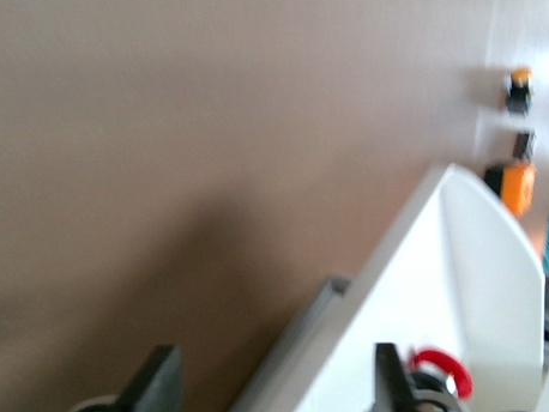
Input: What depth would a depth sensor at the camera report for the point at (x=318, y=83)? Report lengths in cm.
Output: ~39.1 cm
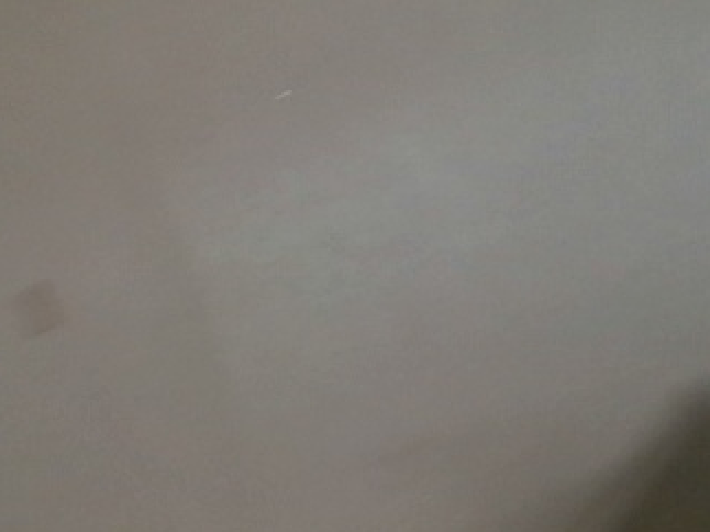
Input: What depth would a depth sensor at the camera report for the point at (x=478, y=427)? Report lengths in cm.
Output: ~58.4 cm
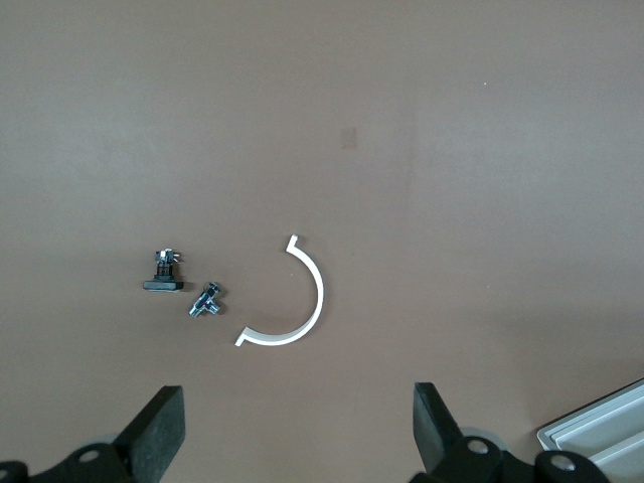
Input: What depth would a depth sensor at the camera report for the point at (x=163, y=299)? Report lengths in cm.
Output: ~61.3 cm
